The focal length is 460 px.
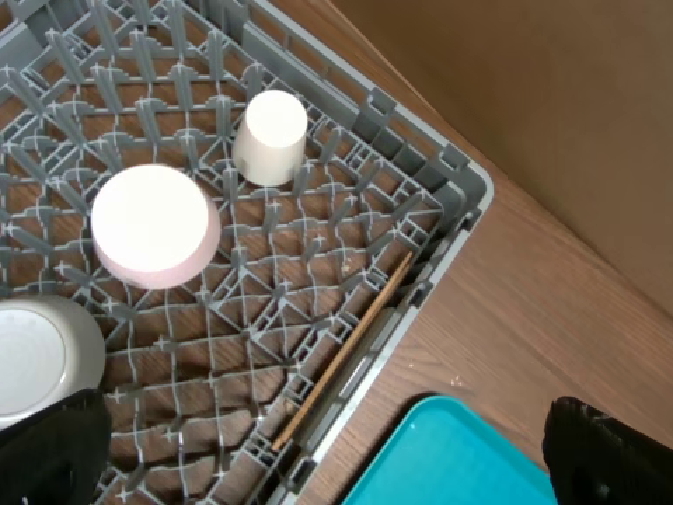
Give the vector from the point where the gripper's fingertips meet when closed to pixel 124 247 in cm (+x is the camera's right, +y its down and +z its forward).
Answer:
(-18.0, -3.8, 29.2)

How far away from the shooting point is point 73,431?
0.081 metres

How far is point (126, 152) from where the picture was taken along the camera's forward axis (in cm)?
49.2

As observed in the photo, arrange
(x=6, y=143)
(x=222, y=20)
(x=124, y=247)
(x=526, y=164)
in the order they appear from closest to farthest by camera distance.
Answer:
(x=124, y=247) → (x=6, y=143) → (x=222, y=20) → (x=526, y=164)

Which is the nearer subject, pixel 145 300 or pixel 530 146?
pixel 145 300

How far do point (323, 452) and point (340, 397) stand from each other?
52mm

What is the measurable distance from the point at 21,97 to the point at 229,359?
348 mm

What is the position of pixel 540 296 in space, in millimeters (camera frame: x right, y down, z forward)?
(256, 56, 575)

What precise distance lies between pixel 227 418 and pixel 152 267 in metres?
0.170

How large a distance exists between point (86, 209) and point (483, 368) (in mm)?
473

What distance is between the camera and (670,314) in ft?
1.976

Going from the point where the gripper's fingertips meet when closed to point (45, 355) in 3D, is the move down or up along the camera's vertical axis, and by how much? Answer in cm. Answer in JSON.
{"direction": "down", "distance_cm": 4.7}

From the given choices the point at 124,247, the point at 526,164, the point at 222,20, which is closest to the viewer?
the point at 124,247

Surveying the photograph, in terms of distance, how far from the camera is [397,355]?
51.6 centimetres

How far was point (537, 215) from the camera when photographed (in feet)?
1.972

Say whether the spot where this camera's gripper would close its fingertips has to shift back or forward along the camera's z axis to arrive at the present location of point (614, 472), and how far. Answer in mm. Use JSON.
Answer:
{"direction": "back", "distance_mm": 21}

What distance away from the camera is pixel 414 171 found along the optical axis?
1.749 ft

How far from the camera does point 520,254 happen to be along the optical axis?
0.583 meters

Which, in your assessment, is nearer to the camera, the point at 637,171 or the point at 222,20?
the point at 637,171

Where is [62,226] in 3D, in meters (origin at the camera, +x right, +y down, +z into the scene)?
(-0.282, -0.027, 0.461)

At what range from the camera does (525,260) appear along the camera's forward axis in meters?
0.582

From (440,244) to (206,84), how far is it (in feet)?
1.064

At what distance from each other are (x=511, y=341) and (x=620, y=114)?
27.3 cm

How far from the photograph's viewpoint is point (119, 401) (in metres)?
0.428

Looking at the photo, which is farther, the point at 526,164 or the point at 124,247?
the point at 526,164

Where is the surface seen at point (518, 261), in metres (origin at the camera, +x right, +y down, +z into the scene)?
(0.230, 0.012, 0.580)

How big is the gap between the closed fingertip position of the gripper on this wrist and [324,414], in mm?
345
